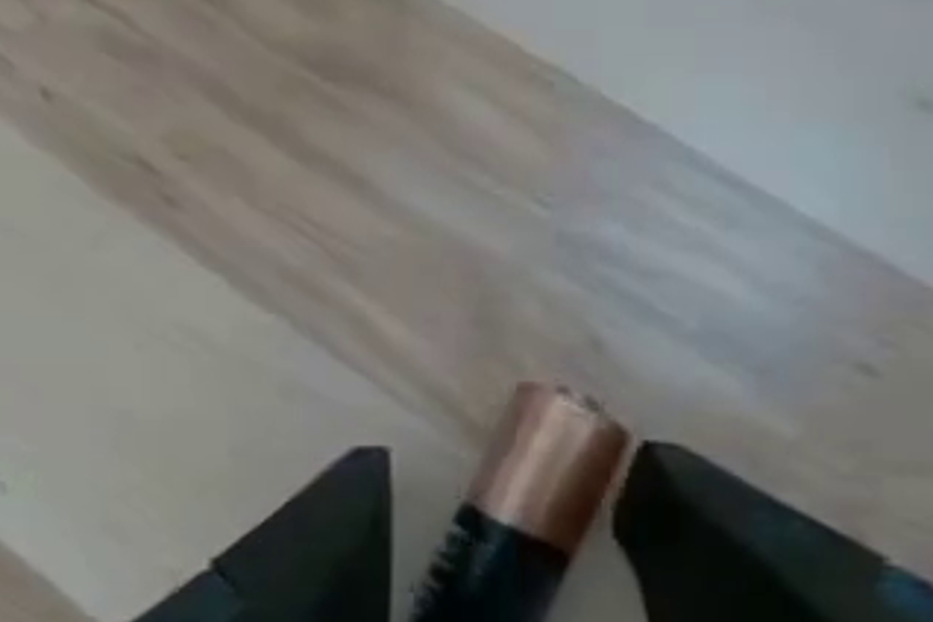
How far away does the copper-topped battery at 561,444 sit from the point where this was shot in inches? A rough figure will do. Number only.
4
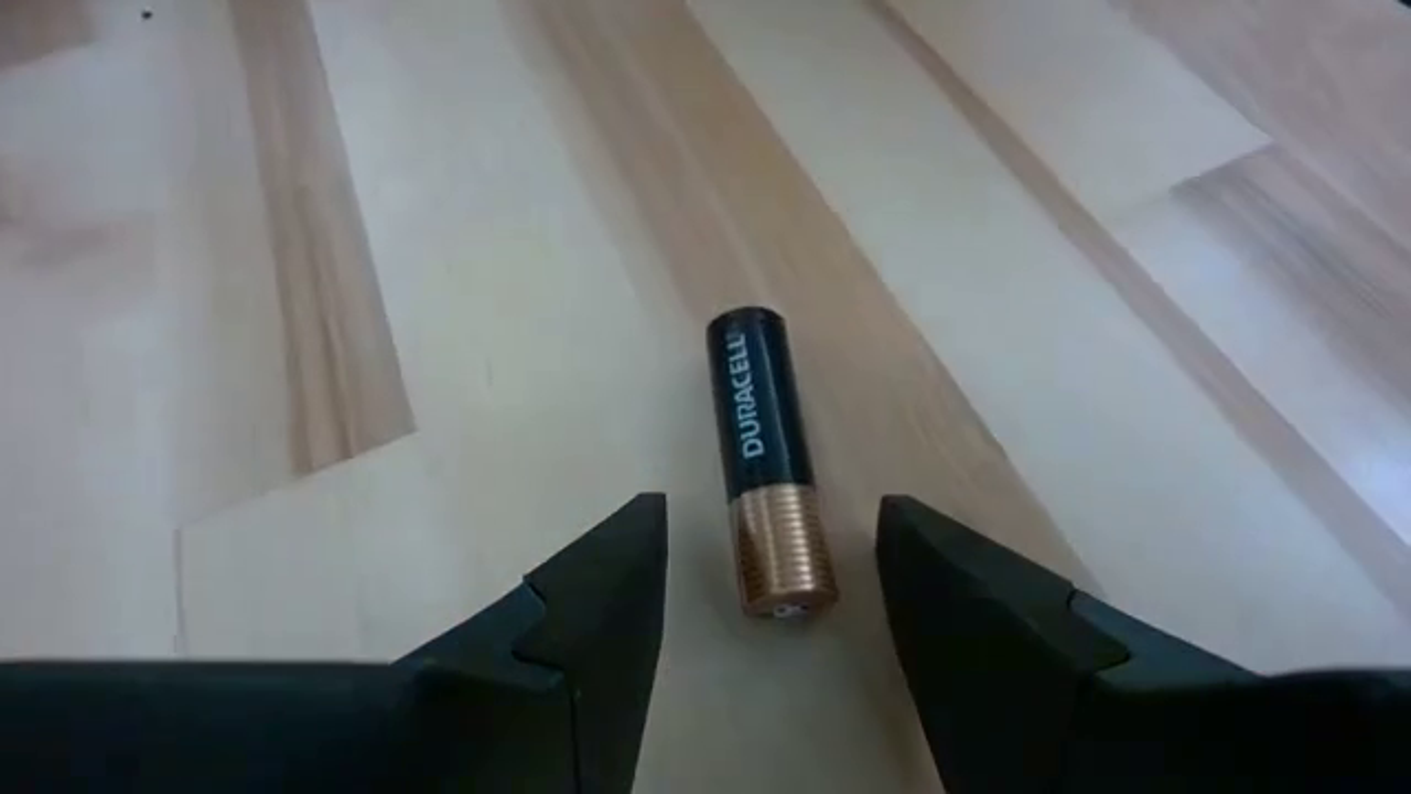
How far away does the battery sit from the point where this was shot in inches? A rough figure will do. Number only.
4
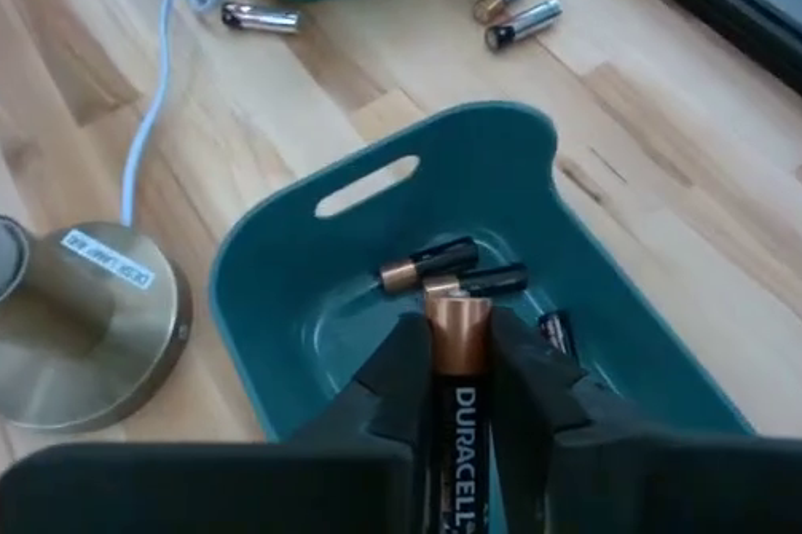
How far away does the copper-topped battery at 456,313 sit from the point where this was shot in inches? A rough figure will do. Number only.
4
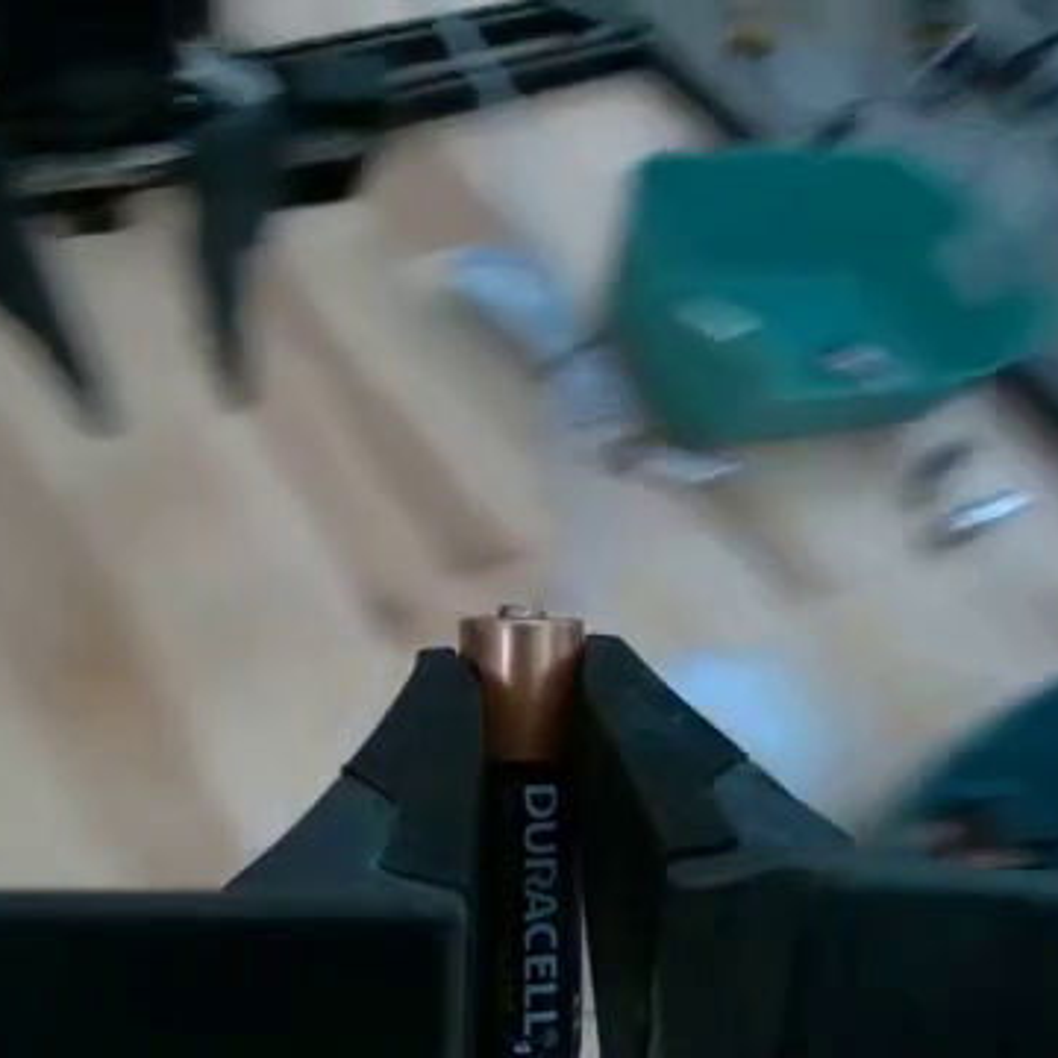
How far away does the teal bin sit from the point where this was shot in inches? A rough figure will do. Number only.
22
